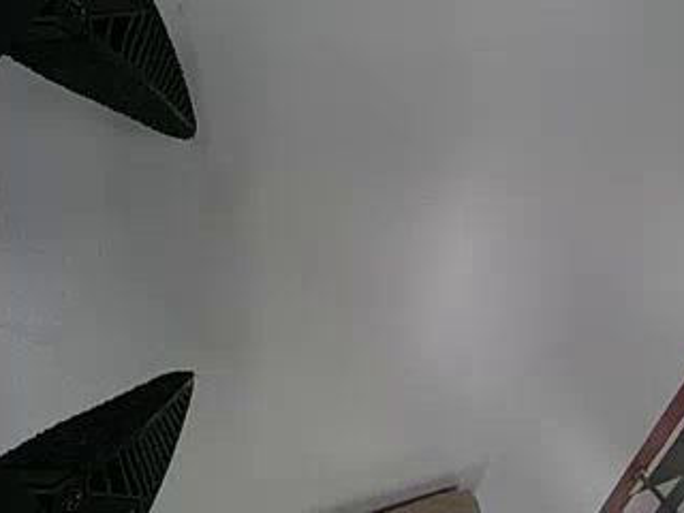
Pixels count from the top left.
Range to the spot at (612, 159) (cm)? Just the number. 27.1
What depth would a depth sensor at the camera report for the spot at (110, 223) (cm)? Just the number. 19.8
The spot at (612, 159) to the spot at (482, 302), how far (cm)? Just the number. 12.0
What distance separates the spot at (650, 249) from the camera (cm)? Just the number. 33.1
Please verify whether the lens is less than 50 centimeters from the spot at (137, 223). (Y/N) Y
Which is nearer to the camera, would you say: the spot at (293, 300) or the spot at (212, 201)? spot at (212, 201)
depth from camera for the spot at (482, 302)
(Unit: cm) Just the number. 29.9
